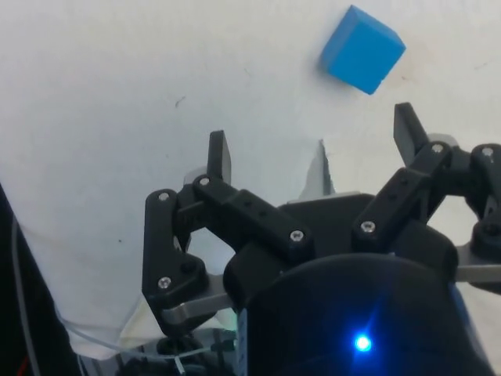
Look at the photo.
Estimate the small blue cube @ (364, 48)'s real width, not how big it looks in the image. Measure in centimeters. 6.2
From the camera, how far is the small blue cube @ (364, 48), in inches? 15.9
